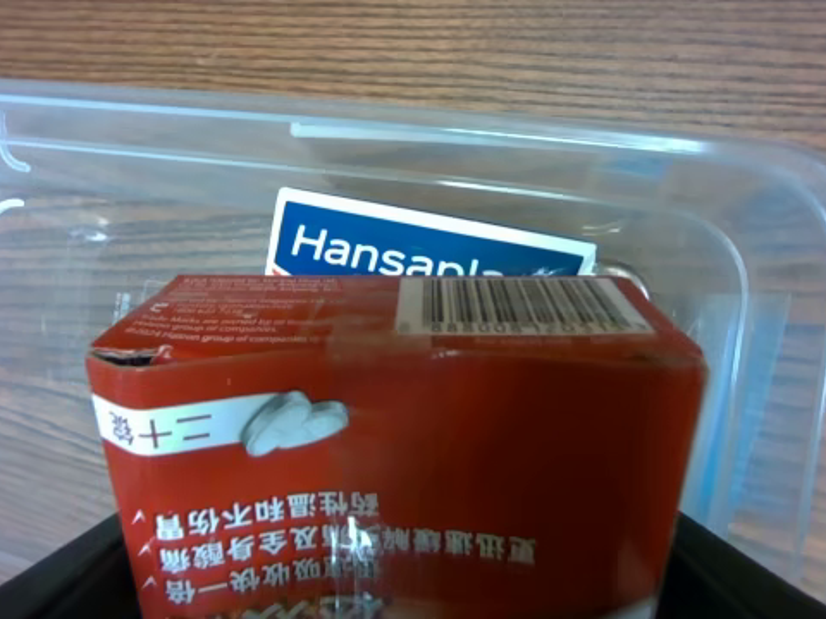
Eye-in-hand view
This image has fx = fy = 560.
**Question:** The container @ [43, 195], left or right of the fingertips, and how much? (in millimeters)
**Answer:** Left: 157 mm

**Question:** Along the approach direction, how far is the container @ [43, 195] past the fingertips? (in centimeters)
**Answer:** 17.3 cm

